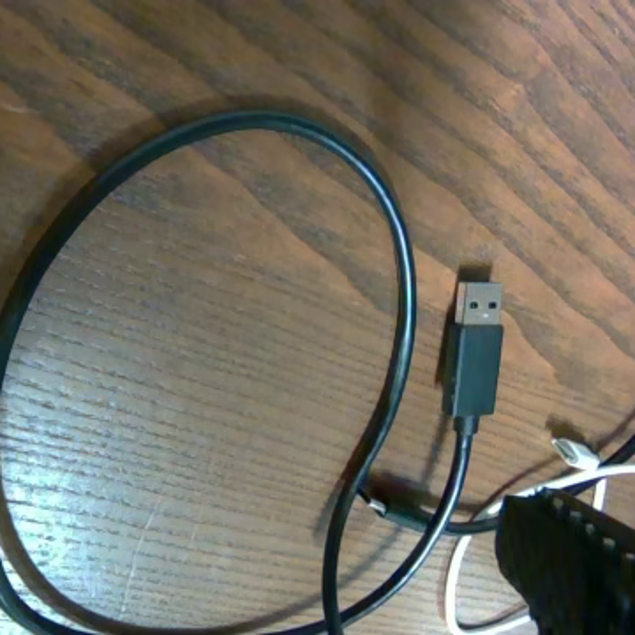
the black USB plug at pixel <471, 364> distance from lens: 16.8 centimeters
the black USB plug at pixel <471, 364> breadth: 1.7 centimeters
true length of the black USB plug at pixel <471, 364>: 4.5 centimeters
